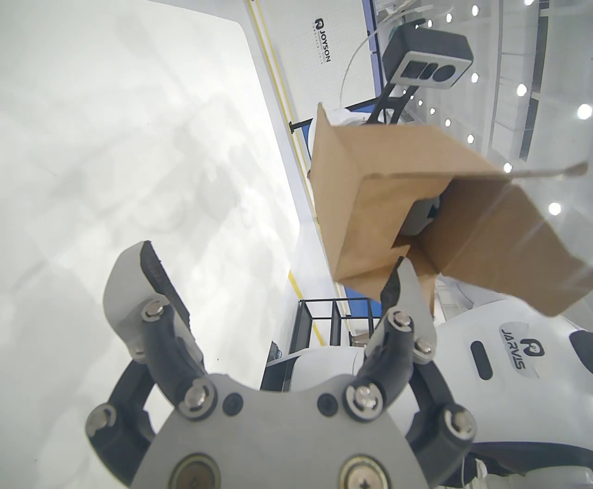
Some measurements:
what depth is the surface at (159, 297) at 79 millimetres
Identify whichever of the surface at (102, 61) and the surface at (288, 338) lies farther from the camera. the surface at (288, 338)
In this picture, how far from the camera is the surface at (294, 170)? 3133 millimetres
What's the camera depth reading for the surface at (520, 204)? 103 millimetres
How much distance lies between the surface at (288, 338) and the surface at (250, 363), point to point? 1878 millimetres
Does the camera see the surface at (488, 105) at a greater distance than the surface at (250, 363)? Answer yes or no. yes
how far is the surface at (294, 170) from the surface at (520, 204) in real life 3216 millimetres
